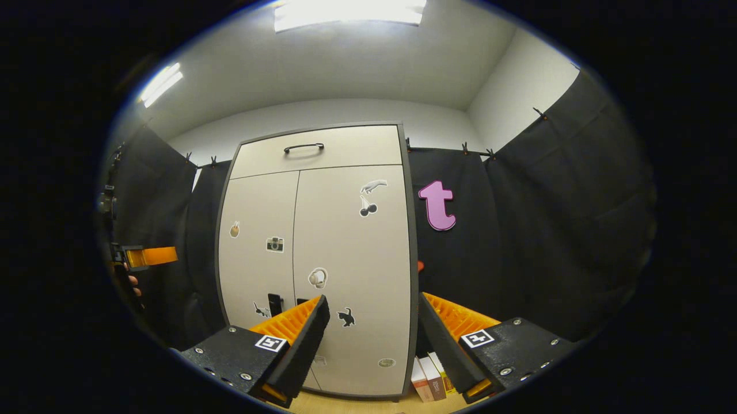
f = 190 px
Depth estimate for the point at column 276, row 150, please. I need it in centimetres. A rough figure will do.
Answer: Roughly 52 cm from the viewpoint.
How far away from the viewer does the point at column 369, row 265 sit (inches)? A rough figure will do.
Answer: 15 in from the camera.
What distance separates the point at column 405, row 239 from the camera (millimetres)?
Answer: Roughly 395 mm from the viewpoint.
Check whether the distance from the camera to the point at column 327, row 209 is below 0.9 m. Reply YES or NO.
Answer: YES
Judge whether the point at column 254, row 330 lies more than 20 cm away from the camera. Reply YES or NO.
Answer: NO
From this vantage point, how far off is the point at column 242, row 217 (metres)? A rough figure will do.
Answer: 0.43 m, roughly.
